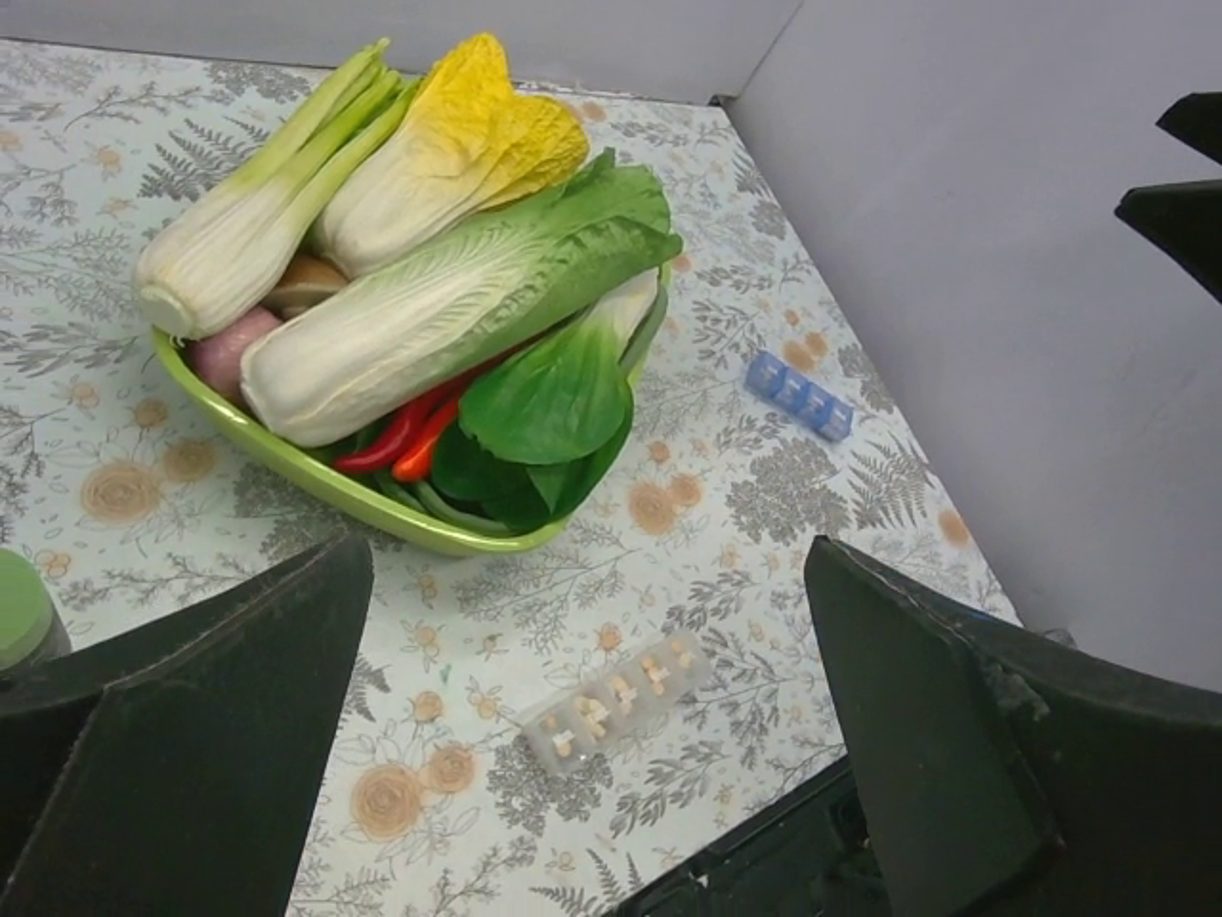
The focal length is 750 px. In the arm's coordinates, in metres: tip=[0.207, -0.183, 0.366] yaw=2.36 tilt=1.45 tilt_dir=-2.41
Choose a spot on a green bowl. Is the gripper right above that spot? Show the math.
Green bowl: pixel (251, 444)
Where the gripper would land: (300, 790)
Offset right in the image ≈ -0.072 m
Offset up in the image ≈ 0.165 m
Image right, in the arm's axes = (cos(yaw), sin(yaw)) = (cos(2.36), sin(2.36)) = (-0.710, 0.704)
Image up, in the arm's axes = (-sin(yaw), cos(yaw)) = (-0.704, -0.710)
Move = offset right × image right + offset up × image up = -0.072 × (-0.710, 0.704) + 0.165 × (-0.704, -0.710) = (-0.065, -0.168) m
New position = tip + move = (0.207, -0.183) + (-0.065, -0.168) = (0.142, -0.351) m
Length of the move = √((-0.065)² + (-0.168)²) = 0.180 m
Lined up (within 0.02 m)? 0.180 ≥ 0.02, so no
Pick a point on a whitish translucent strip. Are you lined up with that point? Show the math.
Whitish translucent strip: pixel (611, 703)
Where the gripper would land: (300, 790)
Offset right in the image ≈ 0.181 m
Offset up in the image ≈ 0.066 m
Image right, in the arm's axes = (cos(yaw), sin(yaw)) = (cos(2.36), sin(2.36)) = (-0.710, 0.704)
Image up, in the arm's axes = (-sin(yaw), cos(yaw)) = (-0.704, -0.710)
Move = offset right × image right + offset up × image up = 0.181 × (-0.710, 0.704) + 0.066 × (-0.704, -0.710) = (-0.175, 0.081) m
New position = tip + move = (0.207, -0.183) + (-0.175, 0.081) = (0.032, -0.102) m
Length of the move = √((-0.175)² + 0.081²) = 0.193 m
Lined up (within 0.02 m)? 0.193 ≥ 0.02, so no
